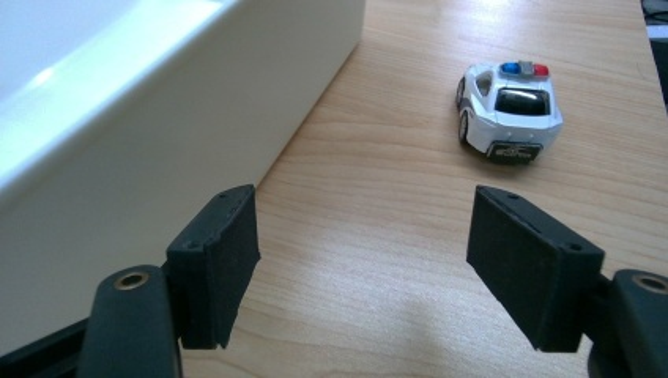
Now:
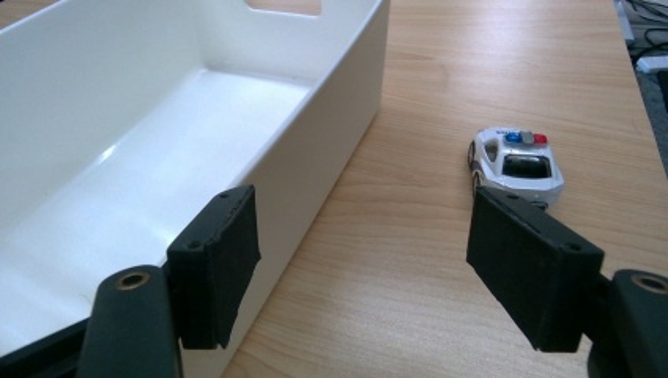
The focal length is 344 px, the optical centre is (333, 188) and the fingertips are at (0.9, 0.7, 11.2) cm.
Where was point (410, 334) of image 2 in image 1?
[380, 285]
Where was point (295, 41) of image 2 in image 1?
out of view
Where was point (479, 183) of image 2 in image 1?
[467, 122]
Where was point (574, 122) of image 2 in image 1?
[574, 64]
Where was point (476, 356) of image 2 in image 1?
[451, 309]
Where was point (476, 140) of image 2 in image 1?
[467, 76]
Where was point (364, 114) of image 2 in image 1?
[342, 49]
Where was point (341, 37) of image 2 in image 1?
out of view
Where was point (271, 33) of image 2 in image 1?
out of view
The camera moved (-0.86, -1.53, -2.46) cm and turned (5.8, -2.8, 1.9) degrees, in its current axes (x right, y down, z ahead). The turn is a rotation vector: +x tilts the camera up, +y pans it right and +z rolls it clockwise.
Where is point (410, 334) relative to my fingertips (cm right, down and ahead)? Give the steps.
In image 1: (380, 285)
Lens distortion: small, but the parallax is too slight for a reliable depth
Estimated depth ≈ 16.1 cm
Right of the camera = (x − centre x) × depth ÷ focal length = (410 − 333) × 16.1 ÷ 344 = 3.6 cm
Down from the camera = (y − centre y) × depth ÷ focal length = (334 − 188) × 16.1 ÷ 344 = 6.8 cm
Offset = (right, down, depth) − fingertips = (3.6, 6.8, 16.1) − (0.9, 0.7, 11.2) = (2.7, 6.1, 4.9) cm
Between the fingers? no
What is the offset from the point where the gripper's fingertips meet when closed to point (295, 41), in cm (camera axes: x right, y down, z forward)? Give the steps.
In image 1: out of view, so can't triangulate
Estimated depth ≈ 27.7 cm
Right of the camera = (x − centre x) × depth ÷ focal length = (295 − 333) × 27.7 ÷ 344 = -3.1 cm
Down from the camera = (y − centre y) × depth ÷ focal length = (41 − 188) × 27.7 ÷ 344 = -11.8 cm
Offset = (right, down, depth) − fingertips = (-3.1, -11.8, 27.7) − (0.9, 0.7, 11.2) = (-4.0, -12.5, 16.5) cm
Between the fingers? no
